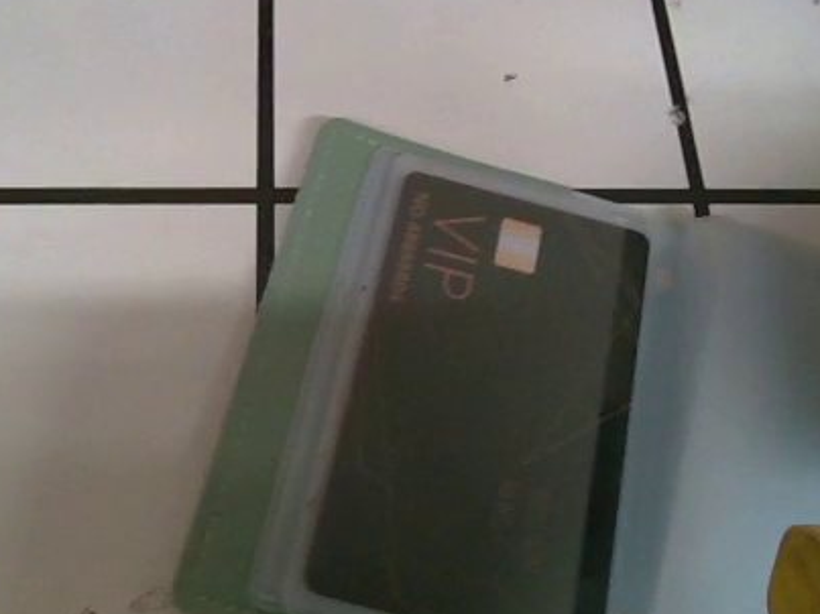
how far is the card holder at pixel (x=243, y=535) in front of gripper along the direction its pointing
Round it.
4 centimeters
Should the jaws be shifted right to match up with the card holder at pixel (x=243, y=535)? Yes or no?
No
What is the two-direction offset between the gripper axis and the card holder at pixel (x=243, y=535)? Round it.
Left: 2 centimeters / down: 4 centimeters
